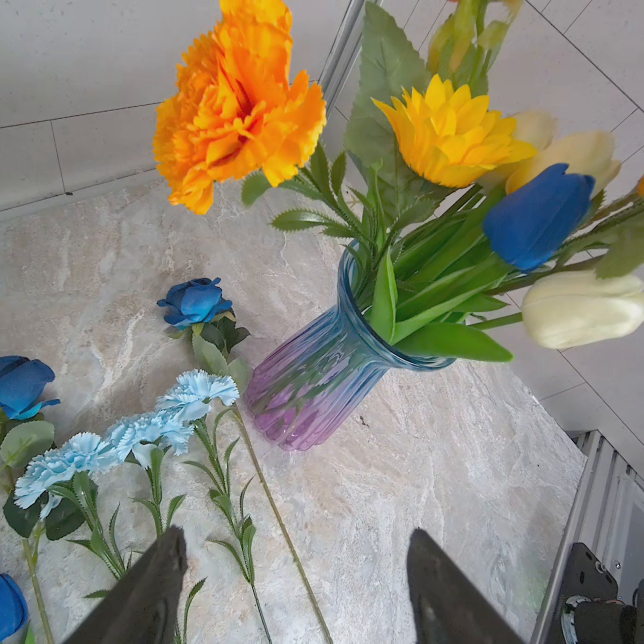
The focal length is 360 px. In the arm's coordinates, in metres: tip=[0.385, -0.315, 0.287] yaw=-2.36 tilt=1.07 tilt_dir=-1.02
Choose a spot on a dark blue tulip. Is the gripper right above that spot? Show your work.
Dark blue tulip: at (536, 214)
Spot straight below the gripper: (182, 561)
Error right in the picture ≈ 0.099 m
Error up in the picture ≈ 0.117 m
Picture right, in the arm's axes = (cos(yaw), sin(yaw)) = (cos(-2.36), sin(-2.36)) = (-0.710, -0.704)
Picture up, in the arm's axes = (-sin(yaw), cos(yaw)) = (0.704, -0.710)
Move = error right · picture right + error up · picture up = 0.099 · (-0.710, -0.704) + 0.117 · (0.704, -0.710) = (0.012, -0.153) m
New position = tip + move = (0.385, -0.315) + (0.012, -0.153) = (0.397, -0.468) m
Length of the move = √(0.012² + (-0.153)²) = 0.153 m
Lined up (within 0.02 m)? 0.153 ≥ 0.02, so no
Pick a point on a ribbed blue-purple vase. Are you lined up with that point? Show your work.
Ribbed blue-purple vase: at (314, 385)
Spot straight below the gripper: (182, 561)
Error right in the picture ≈ 0.075 m
Error up in the picture ≈ 0.116 m
Picture right, in the arm's axes = (cos(yaw), sin(yaw)) = (cos(-2.36), sin(-2.36)) = (-0.710, -0.704)
Picture up, in the arm's axes = (-sin(yaw), cos(yaw)) = (0.704, -0.710)
Move = error right · picture right + error up · picture up = 0.075 · (-0.710, -0.704) + 0.116 · (0.704, -0.710) = (0.028, -0.135) m
New position = tip + move = (0.385, -0.315) + (0.028, -0.135) = (0.413, -0.450) m
Length of the move = √(0.028² + (-0.135)²) = 0.138 m
Lined up (within 0.02 m)? 0.138 ≥ 0.02, so no
